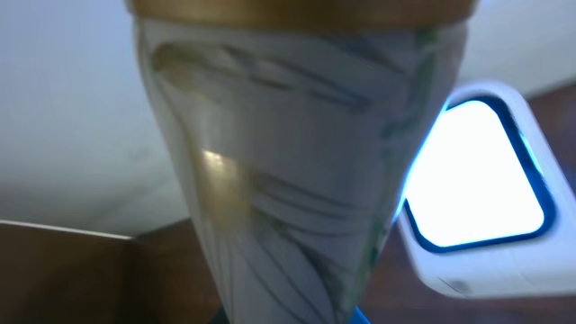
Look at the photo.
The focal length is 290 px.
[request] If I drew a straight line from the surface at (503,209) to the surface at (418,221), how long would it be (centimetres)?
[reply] 4.8 centimetres
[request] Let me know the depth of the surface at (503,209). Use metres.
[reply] 0.162 metres
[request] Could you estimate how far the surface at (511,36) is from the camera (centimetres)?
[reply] 19.5 centimetres
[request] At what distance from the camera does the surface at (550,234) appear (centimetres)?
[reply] 14.9 centimetres
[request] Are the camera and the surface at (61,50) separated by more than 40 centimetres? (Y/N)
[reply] N
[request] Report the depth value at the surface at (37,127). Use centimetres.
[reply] 30.4 centimetres
